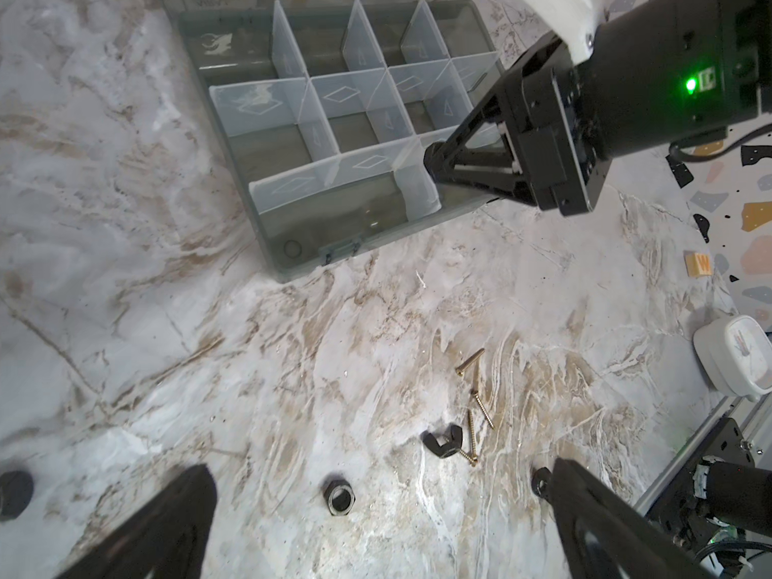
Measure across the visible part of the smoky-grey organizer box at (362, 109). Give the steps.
Real size ≈ 19.9 cm
Edges: (325, 8), (409, 233)
Apparent size = √((409 - 325)² + (233 - 8)²) = 240 px
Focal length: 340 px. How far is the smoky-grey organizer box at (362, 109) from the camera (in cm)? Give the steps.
Distance = focal length × real size / apparent size = 340 × 19.9 / 240 = 28.2 cm
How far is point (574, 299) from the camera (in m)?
0.401
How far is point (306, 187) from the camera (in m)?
0.282
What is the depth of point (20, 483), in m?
0.198
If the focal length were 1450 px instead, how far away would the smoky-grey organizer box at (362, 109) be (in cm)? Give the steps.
Distance = focal length × real size / apparent size = 1450 × 19.9 / 240 = 120.2 cm
